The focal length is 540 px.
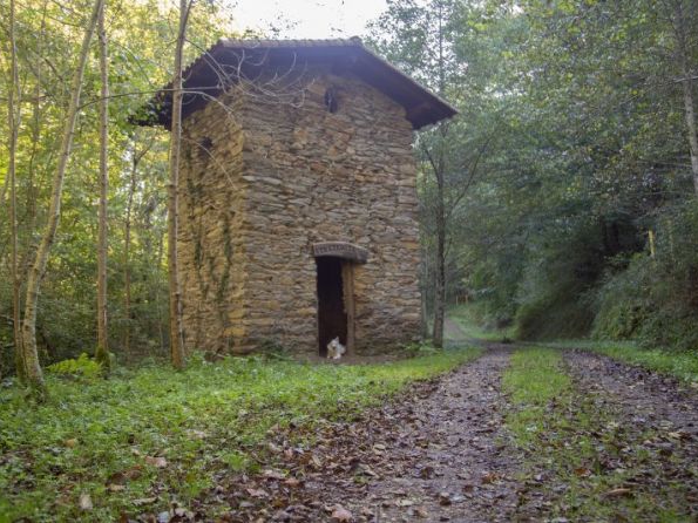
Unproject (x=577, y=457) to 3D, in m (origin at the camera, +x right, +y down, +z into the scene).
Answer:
(1.62, 1.39, 3.84)

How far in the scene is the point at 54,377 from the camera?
6800 mm

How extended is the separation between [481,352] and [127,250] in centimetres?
908

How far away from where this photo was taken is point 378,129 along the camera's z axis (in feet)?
38.0

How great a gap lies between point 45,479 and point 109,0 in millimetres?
7425

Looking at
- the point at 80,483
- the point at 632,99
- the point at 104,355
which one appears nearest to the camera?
the point at 80,483

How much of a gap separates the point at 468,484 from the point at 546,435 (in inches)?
46.8

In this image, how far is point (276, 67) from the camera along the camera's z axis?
10.5 m

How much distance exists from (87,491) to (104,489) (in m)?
0.09

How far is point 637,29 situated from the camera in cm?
1023

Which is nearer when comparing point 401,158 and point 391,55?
point 401,158

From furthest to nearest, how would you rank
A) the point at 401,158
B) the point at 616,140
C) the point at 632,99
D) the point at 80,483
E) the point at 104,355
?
the point at 616,140, the point at 401,158, the point at 632,99, the point at 104,355, the point at 80,483

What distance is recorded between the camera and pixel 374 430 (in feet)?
16.2

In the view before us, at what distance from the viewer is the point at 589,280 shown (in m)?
19.4

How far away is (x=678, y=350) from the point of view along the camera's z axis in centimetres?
915

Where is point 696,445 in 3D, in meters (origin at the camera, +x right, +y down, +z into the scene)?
(2.56, 1.35, 4.02)

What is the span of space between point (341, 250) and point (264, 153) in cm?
241

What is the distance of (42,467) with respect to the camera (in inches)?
124

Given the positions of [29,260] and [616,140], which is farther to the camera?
[616,140]

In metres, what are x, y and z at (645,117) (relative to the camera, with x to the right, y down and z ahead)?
(5.75, -2.79, 10.54)

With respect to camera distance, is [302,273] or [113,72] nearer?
[113,72]

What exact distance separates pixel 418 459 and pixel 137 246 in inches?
537

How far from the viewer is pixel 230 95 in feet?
33.5
